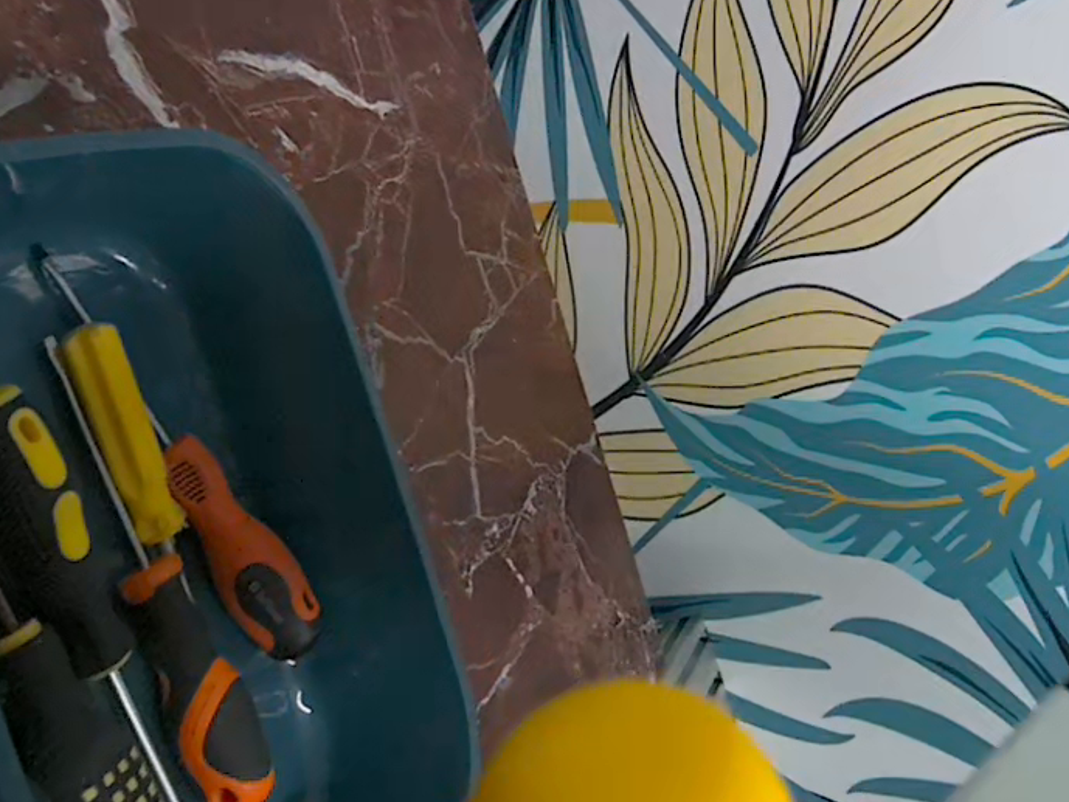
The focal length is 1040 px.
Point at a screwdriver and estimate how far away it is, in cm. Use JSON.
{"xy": [266, 594], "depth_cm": 35.7}
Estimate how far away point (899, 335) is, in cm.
67.6
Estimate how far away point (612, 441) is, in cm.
76.0
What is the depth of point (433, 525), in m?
0.495
